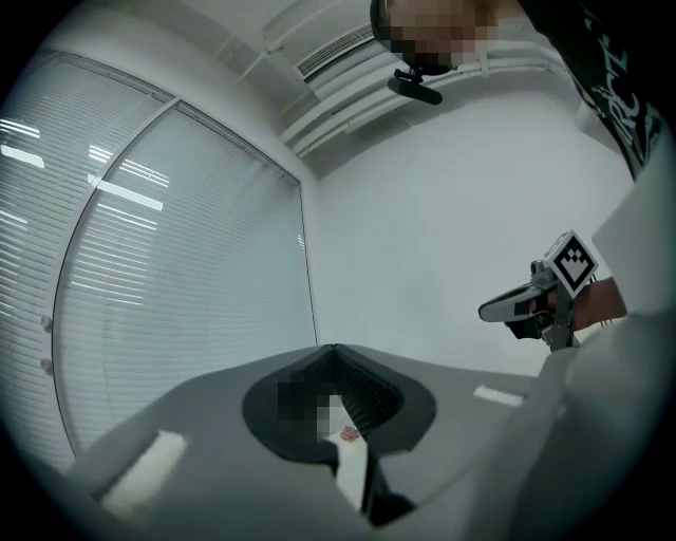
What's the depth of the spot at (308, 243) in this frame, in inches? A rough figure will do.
45 in
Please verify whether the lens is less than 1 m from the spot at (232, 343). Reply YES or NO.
YES
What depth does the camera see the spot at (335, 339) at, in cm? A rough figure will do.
102 cm
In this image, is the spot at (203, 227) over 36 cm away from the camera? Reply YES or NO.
YES
